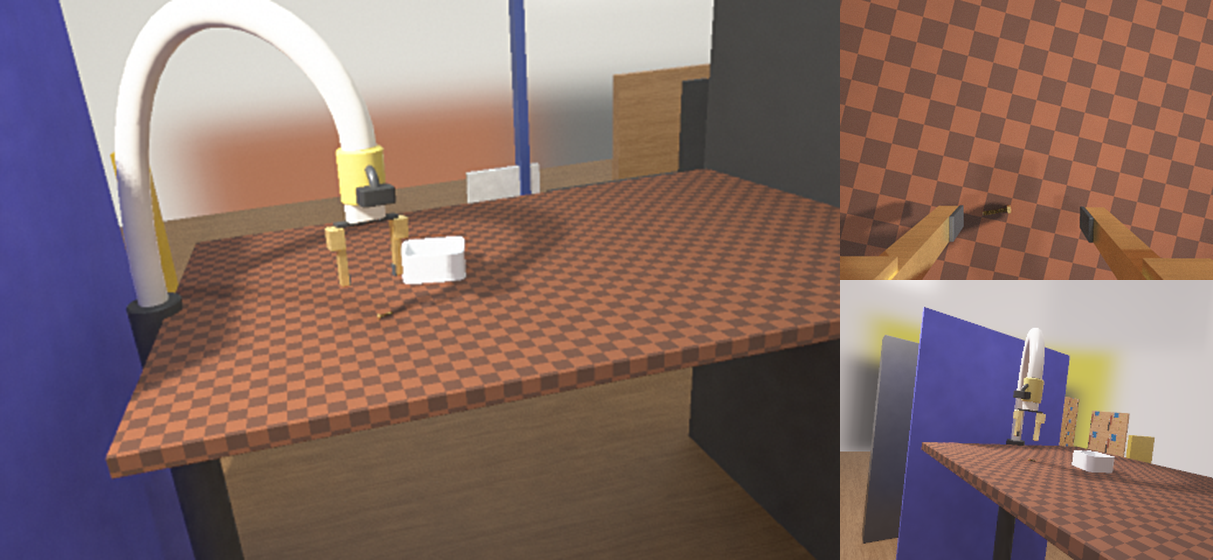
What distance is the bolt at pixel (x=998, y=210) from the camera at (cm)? 18.8
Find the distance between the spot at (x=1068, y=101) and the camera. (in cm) 19.5
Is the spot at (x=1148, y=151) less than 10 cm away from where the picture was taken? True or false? false
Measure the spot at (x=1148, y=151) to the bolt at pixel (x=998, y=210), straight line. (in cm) 15.4
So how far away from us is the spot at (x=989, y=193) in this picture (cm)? 19.3
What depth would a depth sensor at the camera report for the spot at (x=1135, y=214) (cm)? 20.0
